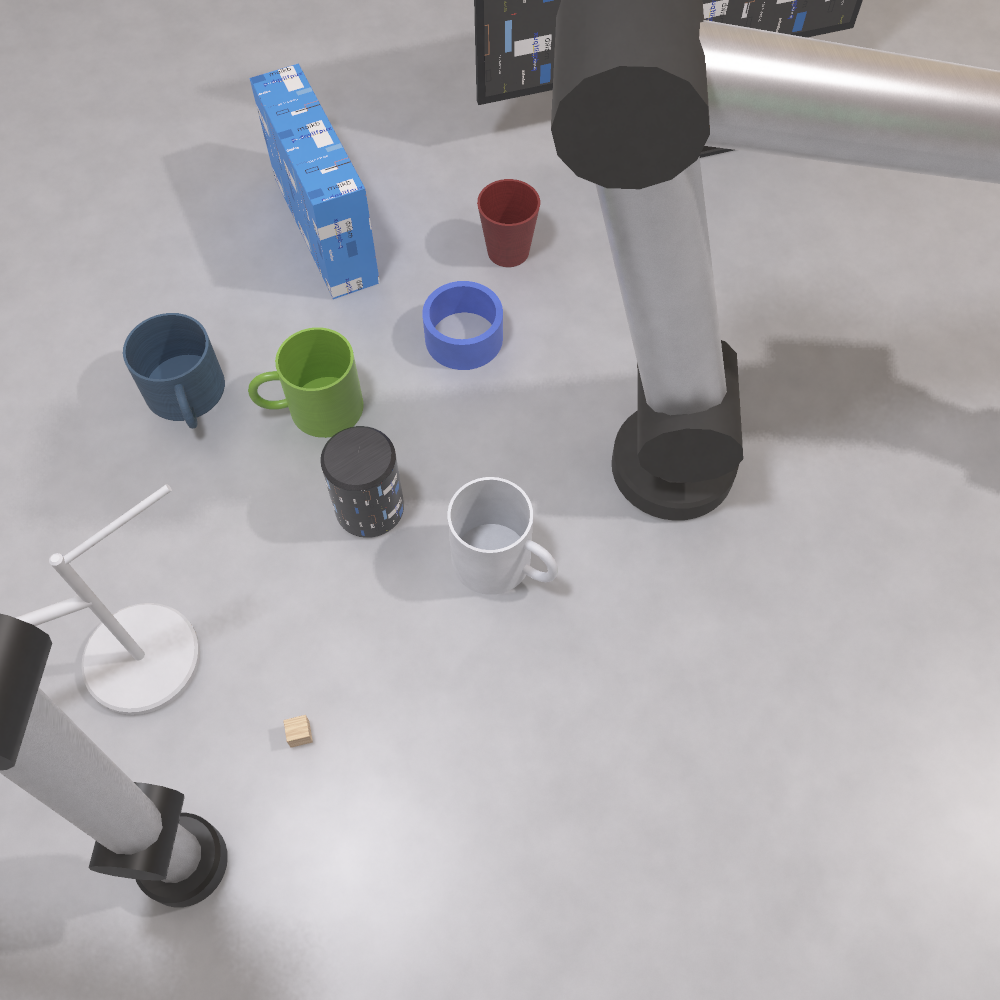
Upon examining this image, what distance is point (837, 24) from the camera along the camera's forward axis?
135.2 cm

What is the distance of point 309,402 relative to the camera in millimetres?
1110

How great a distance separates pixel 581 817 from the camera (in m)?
0.974

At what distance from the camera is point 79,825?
0.697m

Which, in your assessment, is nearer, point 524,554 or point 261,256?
point 524,554

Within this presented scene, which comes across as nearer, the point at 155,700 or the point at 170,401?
the point at 155,700

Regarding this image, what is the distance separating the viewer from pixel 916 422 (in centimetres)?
118.0

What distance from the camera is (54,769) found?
0.590 m

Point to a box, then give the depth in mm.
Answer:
[317, 180], 1143 mm

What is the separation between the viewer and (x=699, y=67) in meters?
0.663

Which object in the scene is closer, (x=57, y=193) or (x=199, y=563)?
(x=199, y=563)

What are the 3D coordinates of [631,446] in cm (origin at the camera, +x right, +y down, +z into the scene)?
(14.0, -5.7, 112.4)

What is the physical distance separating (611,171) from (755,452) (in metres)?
0.526

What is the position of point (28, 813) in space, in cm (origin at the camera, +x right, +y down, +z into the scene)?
(-43.7, 29.1, 97.6)

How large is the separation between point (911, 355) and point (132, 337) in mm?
883

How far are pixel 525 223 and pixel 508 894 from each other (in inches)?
28.55

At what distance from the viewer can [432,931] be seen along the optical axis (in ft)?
3.041

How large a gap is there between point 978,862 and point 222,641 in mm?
744
